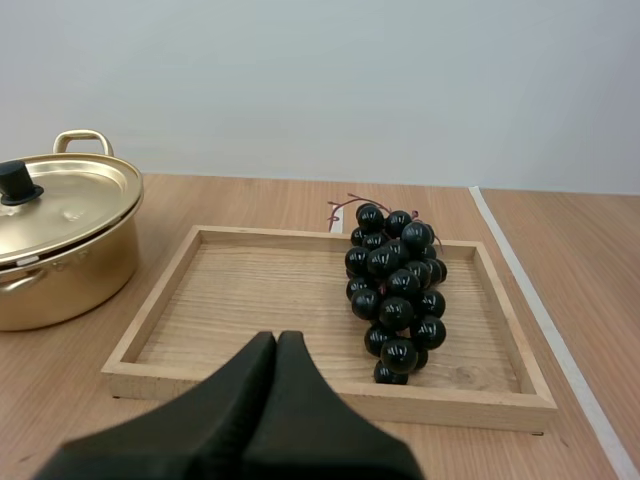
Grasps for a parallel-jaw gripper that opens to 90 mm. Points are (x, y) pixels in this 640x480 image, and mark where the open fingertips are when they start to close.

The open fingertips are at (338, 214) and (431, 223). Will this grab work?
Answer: No

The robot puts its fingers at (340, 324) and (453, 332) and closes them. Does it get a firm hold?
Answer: Yes

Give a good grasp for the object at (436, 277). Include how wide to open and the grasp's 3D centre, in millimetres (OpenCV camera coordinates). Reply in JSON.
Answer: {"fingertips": [[332, 310], [456, 312]], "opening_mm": 82, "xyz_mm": [48, 44, 255]}

